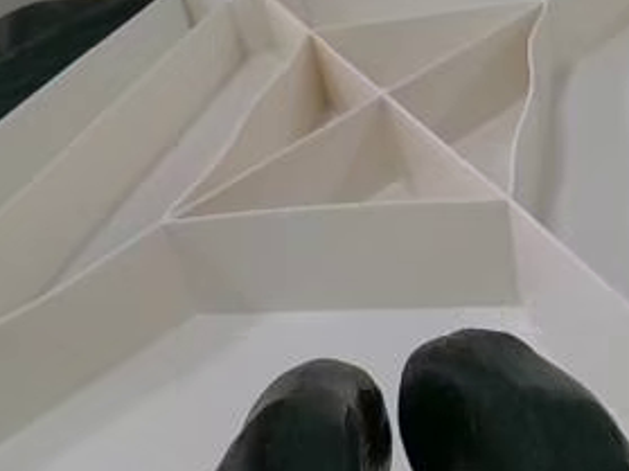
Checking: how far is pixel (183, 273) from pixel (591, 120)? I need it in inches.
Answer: 5.3 inches
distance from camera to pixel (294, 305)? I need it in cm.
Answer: 23.8 centimetres
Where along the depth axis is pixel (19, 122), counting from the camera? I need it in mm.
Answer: 321 millimetres
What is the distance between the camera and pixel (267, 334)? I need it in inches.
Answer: 9.2 inches
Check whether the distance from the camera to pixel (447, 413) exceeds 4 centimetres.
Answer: Yes
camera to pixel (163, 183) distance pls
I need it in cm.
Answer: 32.4 centimetres
